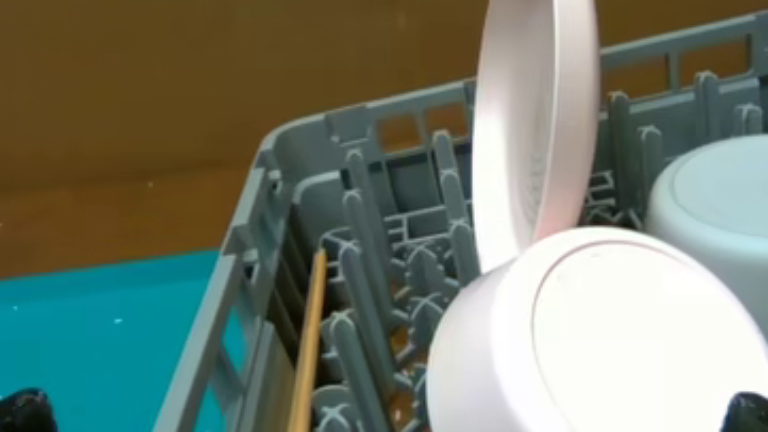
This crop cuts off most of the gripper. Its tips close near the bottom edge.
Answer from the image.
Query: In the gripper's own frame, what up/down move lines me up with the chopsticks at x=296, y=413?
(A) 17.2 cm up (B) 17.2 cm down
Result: B
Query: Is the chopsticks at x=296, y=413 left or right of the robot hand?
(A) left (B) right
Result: A
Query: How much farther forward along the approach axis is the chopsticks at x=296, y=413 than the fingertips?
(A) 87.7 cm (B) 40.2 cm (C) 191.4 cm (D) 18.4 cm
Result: D
